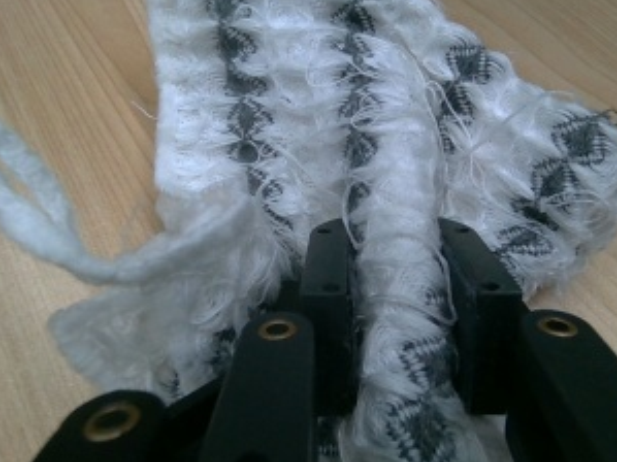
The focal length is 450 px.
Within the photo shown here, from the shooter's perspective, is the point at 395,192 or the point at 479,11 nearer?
the point at 395,192

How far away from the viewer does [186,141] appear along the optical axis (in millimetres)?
111

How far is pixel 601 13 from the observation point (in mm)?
162

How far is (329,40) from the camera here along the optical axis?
119mm

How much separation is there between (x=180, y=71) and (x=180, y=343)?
0.241 ft

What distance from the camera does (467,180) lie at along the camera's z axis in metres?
0.105

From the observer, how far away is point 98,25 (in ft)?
0.522

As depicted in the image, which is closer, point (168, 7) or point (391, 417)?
point (391, 417)

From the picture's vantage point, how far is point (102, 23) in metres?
0.159

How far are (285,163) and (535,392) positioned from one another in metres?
0.071

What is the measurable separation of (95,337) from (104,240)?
0.031 metres

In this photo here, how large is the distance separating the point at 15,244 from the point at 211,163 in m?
0.049

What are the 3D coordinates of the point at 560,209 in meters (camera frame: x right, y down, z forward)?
(0.055, -0.005, 0.092)

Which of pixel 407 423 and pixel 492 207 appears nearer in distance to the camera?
pixel 407 423

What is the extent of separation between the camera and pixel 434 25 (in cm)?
11.8

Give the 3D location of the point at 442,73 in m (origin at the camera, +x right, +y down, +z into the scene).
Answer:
(0.035, -0.042, 0.115)

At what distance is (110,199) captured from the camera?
12.8 cm

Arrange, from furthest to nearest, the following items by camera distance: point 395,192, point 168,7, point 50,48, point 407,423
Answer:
point 50,48 → point 168,7 → point 395,192 → point 407,423

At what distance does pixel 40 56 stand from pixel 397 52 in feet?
0.381

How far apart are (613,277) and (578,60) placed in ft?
0.276

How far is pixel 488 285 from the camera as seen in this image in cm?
7.2

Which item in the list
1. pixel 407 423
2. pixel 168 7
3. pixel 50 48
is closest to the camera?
pixel 407 423

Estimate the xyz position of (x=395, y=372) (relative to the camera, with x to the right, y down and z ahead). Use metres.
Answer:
(0.015, 0.024, 0.075)
